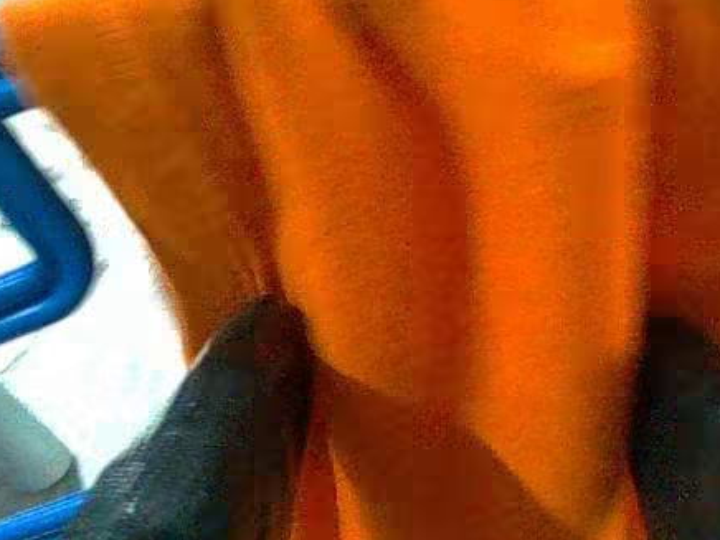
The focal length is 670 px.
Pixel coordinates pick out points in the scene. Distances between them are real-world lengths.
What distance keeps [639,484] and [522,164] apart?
4.3 cm

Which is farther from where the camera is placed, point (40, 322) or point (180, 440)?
point (40, 322)

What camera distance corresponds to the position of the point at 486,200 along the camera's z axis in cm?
7.7

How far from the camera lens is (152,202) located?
8.7 centimetres

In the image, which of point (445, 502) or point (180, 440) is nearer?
point (180, 440)

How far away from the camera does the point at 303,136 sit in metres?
0.079

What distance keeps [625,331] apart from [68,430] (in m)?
1.006

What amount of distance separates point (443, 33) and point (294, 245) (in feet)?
0.101

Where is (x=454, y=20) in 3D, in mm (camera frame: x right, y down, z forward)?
(10, -26, 72)

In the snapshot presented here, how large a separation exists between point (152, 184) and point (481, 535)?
64mm

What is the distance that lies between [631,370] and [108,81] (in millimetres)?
69

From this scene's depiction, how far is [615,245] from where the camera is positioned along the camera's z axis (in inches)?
2.82

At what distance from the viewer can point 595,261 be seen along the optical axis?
0.072 metres

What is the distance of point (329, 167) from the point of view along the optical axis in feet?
0.261

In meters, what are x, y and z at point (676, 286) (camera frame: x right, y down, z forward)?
(0.042, 0.002, 0.086)

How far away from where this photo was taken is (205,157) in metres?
0.083

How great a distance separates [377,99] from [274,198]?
1.8cm

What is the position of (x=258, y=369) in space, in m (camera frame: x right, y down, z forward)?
(-0.012, 0.012, 0.079)

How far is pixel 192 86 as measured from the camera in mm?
78

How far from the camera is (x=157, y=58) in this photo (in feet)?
0.249
